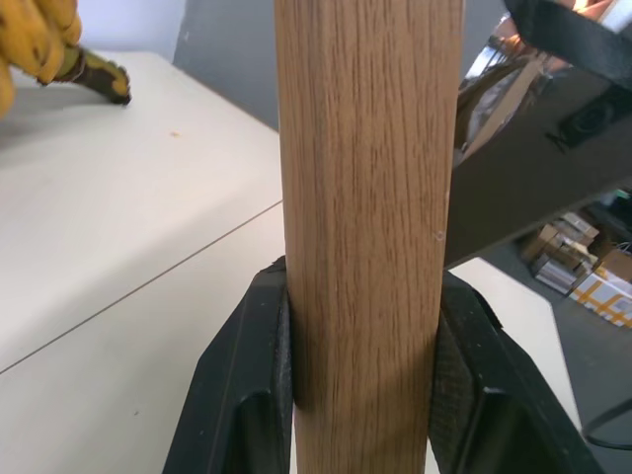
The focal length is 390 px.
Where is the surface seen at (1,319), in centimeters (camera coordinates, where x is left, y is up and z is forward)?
(17.9, -4.5, 21.8)

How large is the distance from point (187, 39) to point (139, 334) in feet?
2.28

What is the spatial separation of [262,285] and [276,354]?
0.02 m

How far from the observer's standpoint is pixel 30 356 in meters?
0.21

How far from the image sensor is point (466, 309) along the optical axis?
7.4cm

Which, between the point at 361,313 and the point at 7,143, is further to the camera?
the point at 7,143

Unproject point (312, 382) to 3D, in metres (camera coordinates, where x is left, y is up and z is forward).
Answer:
(0.000, -0.028, 0.076)

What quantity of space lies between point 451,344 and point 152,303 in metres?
0.25

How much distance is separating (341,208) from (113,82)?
0.49 m

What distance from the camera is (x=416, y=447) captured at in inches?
3.05

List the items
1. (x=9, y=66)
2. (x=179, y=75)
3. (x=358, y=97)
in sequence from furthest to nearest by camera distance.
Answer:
(x=179, y=75) → (x=9, y=66) → (x=358, y=97)

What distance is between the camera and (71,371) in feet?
0.70

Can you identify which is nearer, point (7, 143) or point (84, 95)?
point (7, 143)

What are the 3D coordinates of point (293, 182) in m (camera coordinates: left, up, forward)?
(0.004, 0.011, 0.071)

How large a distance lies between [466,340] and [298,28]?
0.200 feet

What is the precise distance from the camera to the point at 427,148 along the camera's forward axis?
0.07 meters

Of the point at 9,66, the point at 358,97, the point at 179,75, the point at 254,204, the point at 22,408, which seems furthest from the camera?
the point at 179,75

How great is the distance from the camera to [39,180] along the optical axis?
32.3 centimetres

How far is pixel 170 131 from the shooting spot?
491 millimetres

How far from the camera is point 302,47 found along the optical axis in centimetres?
6.6

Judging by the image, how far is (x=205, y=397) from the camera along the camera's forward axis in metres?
0.06

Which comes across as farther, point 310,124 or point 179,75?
point 179,75

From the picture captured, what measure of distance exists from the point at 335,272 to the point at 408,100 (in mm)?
32
